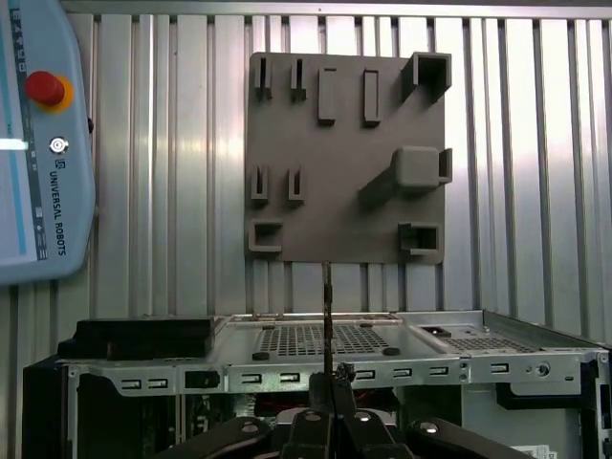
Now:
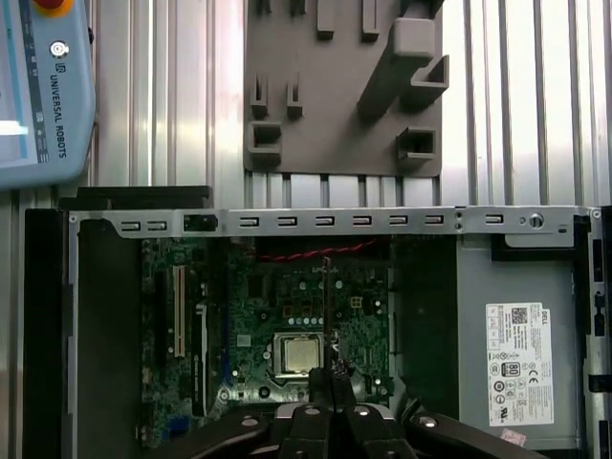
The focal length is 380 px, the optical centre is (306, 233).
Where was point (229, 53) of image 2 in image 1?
[230, 139]
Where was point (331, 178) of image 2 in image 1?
[332, 265]
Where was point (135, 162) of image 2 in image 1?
[135, 251]
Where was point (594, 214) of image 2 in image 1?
[601, 359]
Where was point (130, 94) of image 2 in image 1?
[130, 181]
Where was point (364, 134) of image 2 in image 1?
[366, 221]
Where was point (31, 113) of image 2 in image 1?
[30, 208]
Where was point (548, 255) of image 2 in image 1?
[554, 403]
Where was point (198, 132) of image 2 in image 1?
[199, 219]
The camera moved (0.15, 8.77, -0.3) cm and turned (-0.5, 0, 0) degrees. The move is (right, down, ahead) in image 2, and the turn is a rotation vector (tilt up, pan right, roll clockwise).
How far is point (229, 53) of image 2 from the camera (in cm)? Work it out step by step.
In image 1: (230, 139)
Lens distortion: small
Without the rotation = (230, 139) rotated by (0.5, 0, 0) degrees = (230, 135)
Disparity in y = 135 - 53 = 82 px
Pixels from centre = 135 - 233 = -98 px
Depth = (focal length · move down - pixels from centre · move ahead) / disparity = (380 · 8.77 - (-98) · (-0.3)) / 82 = (3332.6 - 29.4) / 82 = 3303.2 / 82 = 40.3 cm
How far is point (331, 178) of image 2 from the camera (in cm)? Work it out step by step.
In image 1: (332, 265)
Lens distortion: small
Without the rotation = (332, 265) rotated by (0.5, 0, 0) degrees = (332, 262)
Disparity in y = 262 - 178 = 84 px
Pixels from centre = 262 - 233 = 29 px
Depth = (focal length · move down - pixels from centre · move ahead) / disparity = (380 · 8.77 - 29 · (-0.3)) / 84 = (3332.6 - (-8.7)) / 84 = 3341.3 / 84 = 39.8 cm
